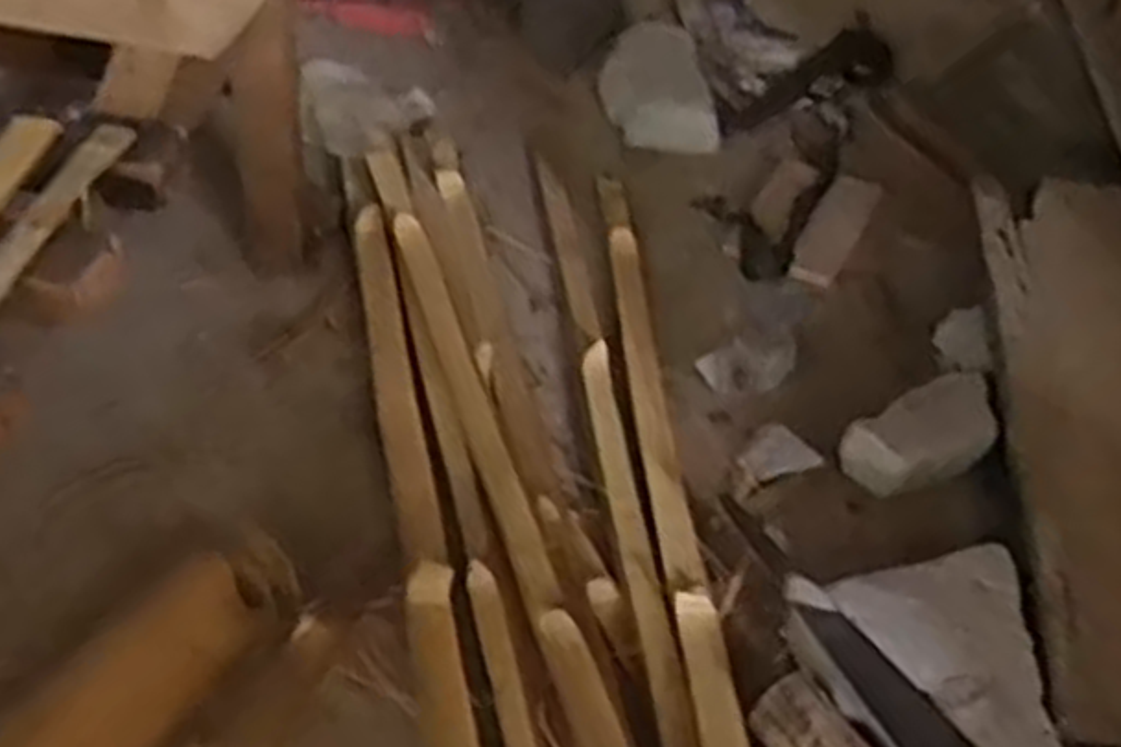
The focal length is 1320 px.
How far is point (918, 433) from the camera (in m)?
1.20
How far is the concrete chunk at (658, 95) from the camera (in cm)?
165.0
